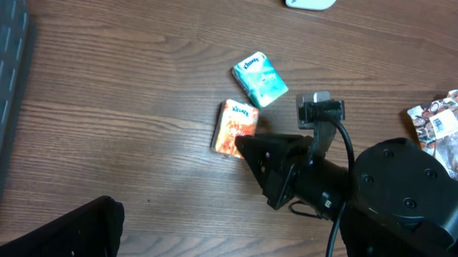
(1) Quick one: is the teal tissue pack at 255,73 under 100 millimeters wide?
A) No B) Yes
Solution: B) Yes
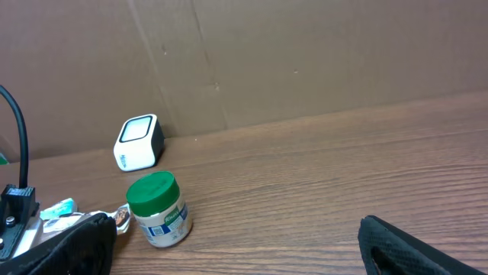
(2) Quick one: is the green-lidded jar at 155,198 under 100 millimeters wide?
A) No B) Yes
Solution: B) Yes
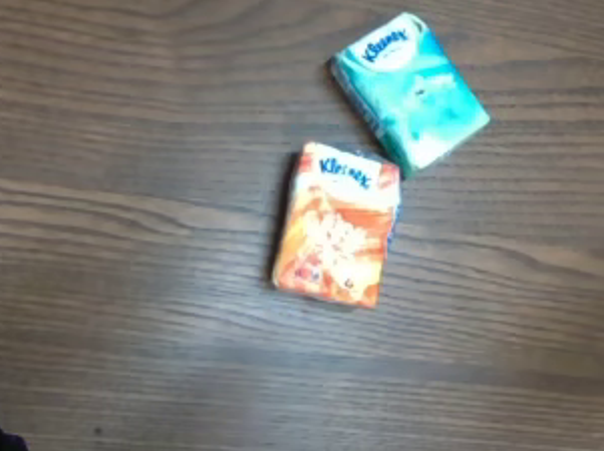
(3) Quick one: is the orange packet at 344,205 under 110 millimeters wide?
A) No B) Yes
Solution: B) Yes
